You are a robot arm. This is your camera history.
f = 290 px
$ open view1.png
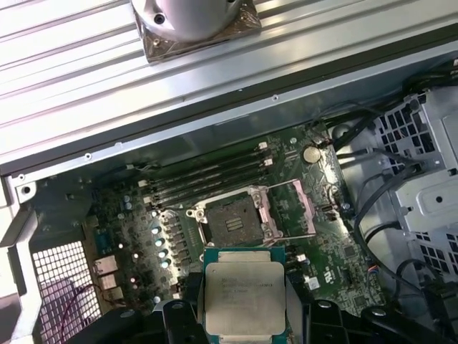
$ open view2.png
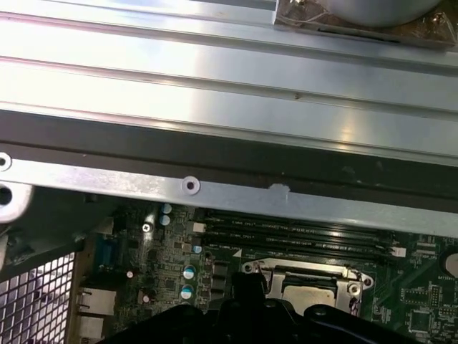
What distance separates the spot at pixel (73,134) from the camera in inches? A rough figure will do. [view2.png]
3 inches
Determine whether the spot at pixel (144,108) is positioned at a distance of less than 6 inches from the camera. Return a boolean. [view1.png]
false
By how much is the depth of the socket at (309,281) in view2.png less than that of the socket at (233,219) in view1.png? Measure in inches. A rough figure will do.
5 inches
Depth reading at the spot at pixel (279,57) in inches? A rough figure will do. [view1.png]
15 inches
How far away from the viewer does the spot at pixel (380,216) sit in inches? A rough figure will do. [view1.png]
14 inches
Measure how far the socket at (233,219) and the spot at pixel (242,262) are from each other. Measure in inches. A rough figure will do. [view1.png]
7 inches
